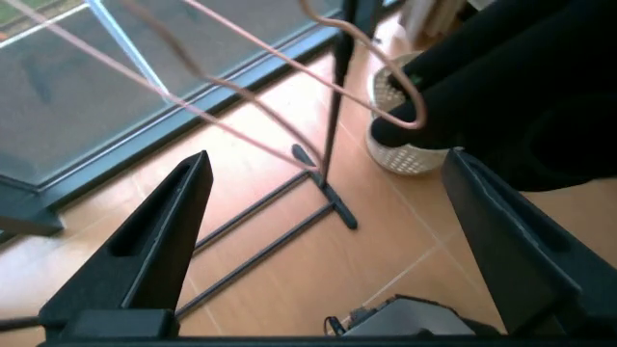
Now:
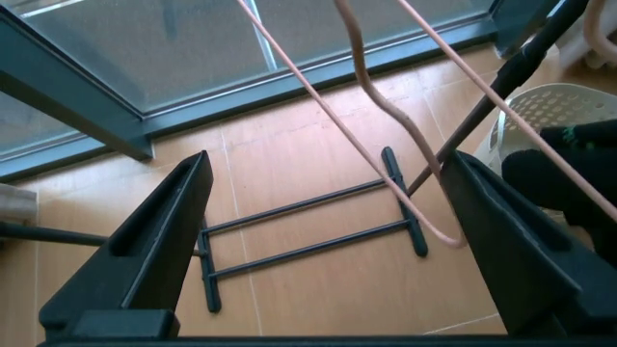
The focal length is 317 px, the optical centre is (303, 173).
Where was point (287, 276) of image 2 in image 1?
[242, 291]
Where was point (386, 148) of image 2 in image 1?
[294, 146]
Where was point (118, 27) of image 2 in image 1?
out of view
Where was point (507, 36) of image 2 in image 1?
[361, 25]
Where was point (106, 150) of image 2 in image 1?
[5, 237]
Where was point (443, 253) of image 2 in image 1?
[370, 220]
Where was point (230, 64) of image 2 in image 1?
[120, 110]
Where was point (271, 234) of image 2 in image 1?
[214, 259]
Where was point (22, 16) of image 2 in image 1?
out of view
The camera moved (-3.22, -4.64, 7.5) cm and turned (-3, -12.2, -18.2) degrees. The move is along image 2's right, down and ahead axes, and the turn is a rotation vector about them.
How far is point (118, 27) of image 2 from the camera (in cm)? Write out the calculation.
In image 1: out of view, so can't triangulate
Depth by eye ≈ 86.3 cm
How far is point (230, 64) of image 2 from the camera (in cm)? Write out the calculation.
In image 1: (120, 110)
Lens distortion: small
With the camera's turn undone = (120, 110) rotated by (3, 12.2, 18.2) degrees = (227, 58)
Disparity in y = 58 − 64 = -6 px, too small to triangulate
Depth by eye ≈ 109.7 cm
